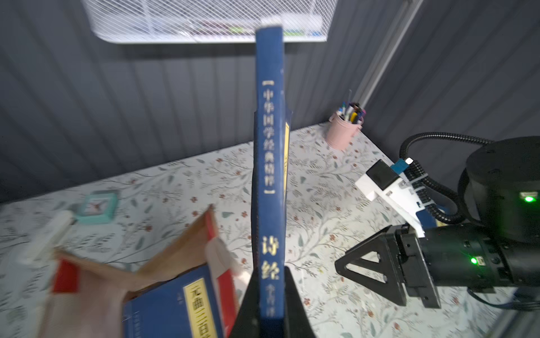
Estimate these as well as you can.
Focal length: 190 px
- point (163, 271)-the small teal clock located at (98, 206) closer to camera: point (163, 271)
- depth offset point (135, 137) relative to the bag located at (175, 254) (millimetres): 221
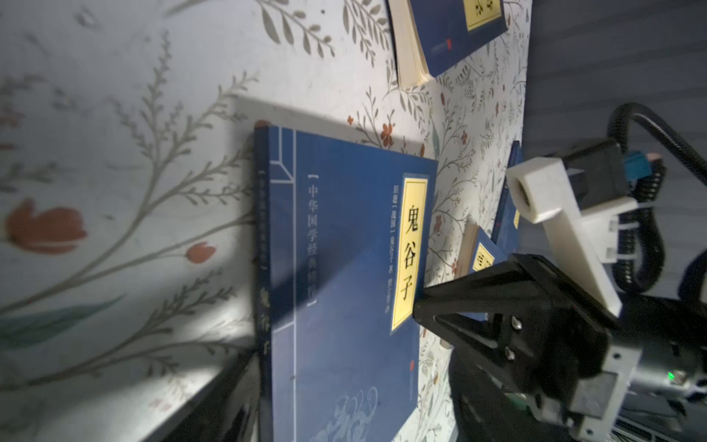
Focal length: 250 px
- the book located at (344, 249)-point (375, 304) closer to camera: book located at (344, 249)
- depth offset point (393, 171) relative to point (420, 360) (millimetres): -95
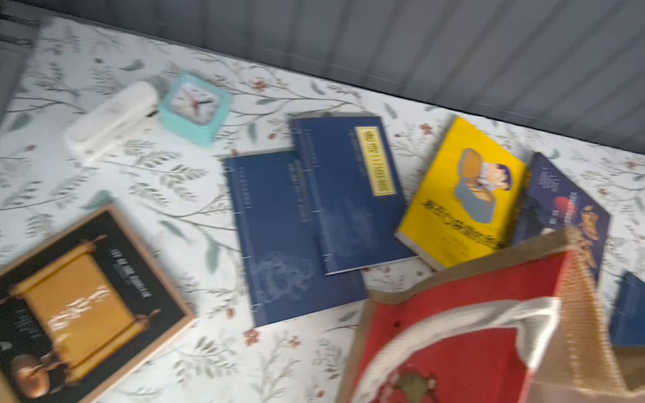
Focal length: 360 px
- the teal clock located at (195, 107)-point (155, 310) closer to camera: point (155, 310)
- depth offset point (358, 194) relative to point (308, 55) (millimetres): -73
